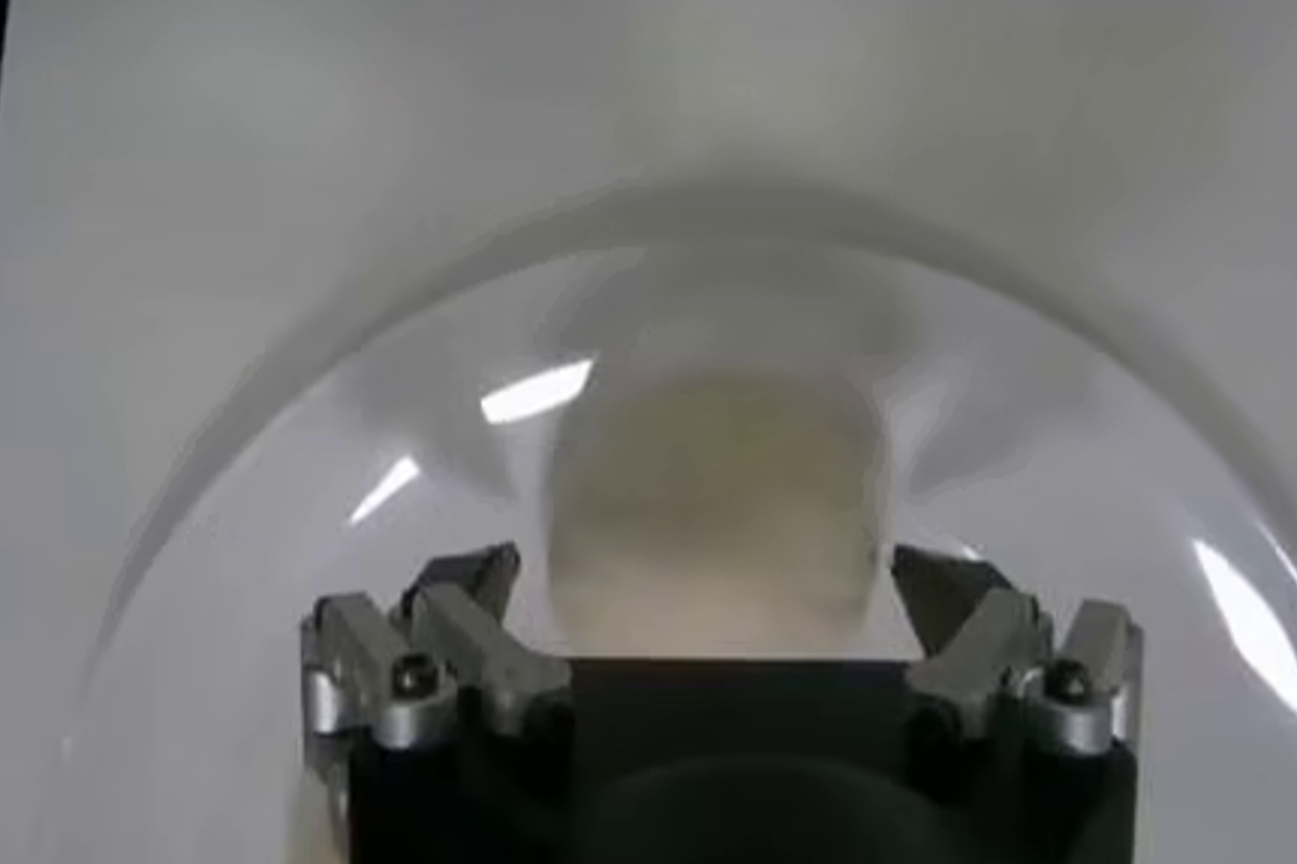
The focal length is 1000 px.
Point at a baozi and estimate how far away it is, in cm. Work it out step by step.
Pixel: (705, 507)
Edges: (546, 513), (886, 513)
Span in pixels = 886 - 546 = 340 px
Actual span ≈ 8.7 cm
Depth = focal length · actual span / span in pixels = 1000 · 8.7 / 340 = 25.6 cm
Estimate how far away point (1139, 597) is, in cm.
25.2
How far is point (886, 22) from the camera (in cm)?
28.1
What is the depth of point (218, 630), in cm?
24.0
